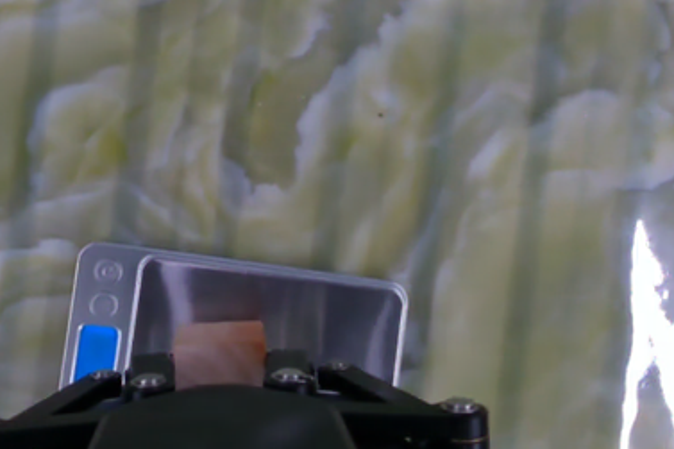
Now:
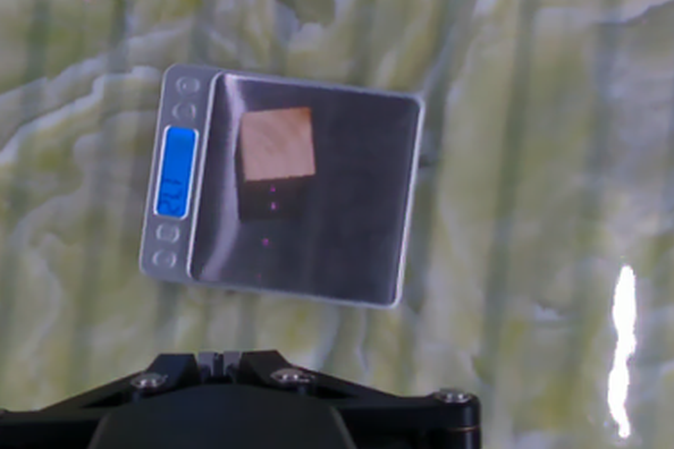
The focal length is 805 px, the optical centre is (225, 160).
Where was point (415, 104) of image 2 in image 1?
[396, 297]
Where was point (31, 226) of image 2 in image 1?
out of view
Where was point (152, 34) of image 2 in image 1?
[65, 198]
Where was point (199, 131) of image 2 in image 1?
[122, 330]
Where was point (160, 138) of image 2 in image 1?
[71, 340]
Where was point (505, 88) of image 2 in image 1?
[506, 268]
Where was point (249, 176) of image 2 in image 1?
hidden
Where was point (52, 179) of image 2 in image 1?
out of view
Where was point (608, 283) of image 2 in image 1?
out of view
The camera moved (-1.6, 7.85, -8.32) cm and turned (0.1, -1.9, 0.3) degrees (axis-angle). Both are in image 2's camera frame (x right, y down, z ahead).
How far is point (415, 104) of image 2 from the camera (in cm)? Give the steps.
Same point in image 1: (396, 297)
Lens distortion: small
With the camera's turn undone = (396, 297) rotated by (-0.1, 1.9, -0.3) degrees = (425, 299)
Disparity in y = 299 − 104 = 195 px
Pixels from centre = 299 − 160 = 139 px
Depth = (focal length × move down − pixels from centre × move ahead) ÷ disparity = (805 × 7.85 − 139 × (-8.32)) ÷ 195 = (6319.25 − (-1156.48)) ÷ 195 = 7475.73 ÷ 195 = 38.3 cm
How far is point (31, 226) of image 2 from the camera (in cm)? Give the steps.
Same point in image 1: out of view, so can't triangulate
Estimated depth ≈ 40.1 cm
